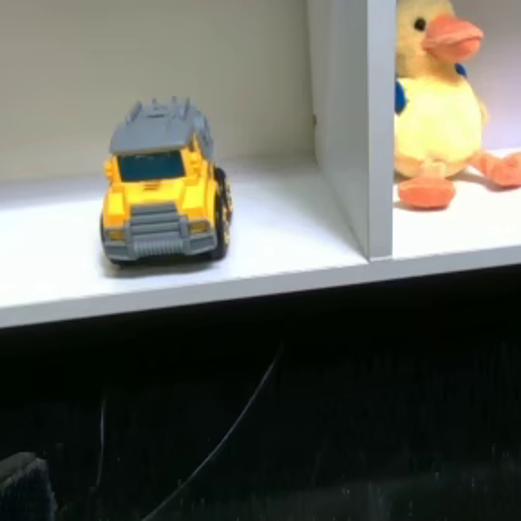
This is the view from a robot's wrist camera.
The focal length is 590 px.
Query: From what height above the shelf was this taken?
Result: 0.147 metres
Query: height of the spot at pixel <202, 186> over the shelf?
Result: 0.039 metres
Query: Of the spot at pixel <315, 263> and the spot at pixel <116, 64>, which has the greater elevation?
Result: the spot at pixel <116, 64>
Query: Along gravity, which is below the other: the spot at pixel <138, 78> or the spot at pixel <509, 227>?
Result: the spot at pixel <509, 227>
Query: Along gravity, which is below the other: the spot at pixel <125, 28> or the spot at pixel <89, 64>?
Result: the spot at pixel <89, 64>
